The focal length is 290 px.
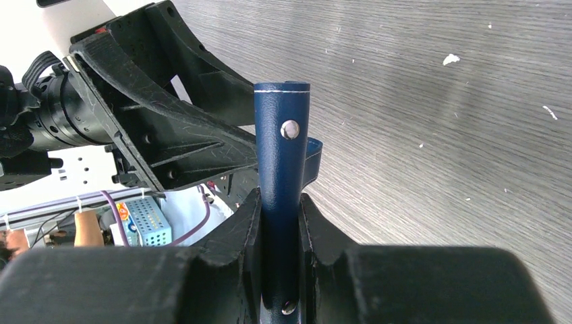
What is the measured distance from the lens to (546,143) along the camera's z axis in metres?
0.164

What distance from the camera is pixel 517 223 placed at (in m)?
0.182

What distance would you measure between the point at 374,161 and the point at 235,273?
0.215 metres

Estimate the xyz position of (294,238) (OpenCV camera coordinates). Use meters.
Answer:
(0.003, 0.028, 0.109)

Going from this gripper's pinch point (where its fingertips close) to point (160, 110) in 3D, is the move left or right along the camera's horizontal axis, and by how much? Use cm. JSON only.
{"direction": "left", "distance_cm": 6.7}

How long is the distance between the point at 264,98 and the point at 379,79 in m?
0.172

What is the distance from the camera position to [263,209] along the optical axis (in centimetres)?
10.9

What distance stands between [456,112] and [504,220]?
77 millimetres

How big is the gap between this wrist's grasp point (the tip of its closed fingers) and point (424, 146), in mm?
131

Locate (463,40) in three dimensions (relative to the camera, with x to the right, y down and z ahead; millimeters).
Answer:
(114, -80, 187)

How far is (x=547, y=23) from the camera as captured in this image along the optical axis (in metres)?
0.156

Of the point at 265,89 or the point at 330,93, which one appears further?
the point at 330,93

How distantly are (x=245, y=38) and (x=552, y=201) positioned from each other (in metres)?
0.350

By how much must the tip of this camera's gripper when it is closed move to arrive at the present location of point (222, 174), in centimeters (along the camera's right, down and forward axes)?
(-4.0, -0.9, 4.3)

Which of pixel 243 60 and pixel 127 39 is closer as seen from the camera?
pixel 127 39

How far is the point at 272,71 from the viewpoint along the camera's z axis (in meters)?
0.348

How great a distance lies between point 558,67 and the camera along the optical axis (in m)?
0.155

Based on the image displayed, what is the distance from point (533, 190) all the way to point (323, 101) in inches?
7.14

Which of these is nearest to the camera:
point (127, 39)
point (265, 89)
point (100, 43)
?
point (265, 89)

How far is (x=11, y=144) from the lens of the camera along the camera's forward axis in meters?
0.202

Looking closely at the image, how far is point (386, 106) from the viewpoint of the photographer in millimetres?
239

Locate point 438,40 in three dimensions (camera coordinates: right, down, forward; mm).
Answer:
(104, -85, 199)

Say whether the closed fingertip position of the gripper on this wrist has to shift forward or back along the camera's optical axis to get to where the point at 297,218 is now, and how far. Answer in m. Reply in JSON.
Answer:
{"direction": "back", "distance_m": 0.040}

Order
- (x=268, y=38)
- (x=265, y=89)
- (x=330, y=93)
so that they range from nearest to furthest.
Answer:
(x=265, y=89), (x=330, y=93), (x=268, y=38)

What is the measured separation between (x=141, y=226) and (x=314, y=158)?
79.2 centimetres

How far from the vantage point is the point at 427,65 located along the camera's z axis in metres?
0.208

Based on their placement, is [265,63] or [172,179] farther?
[265,63]
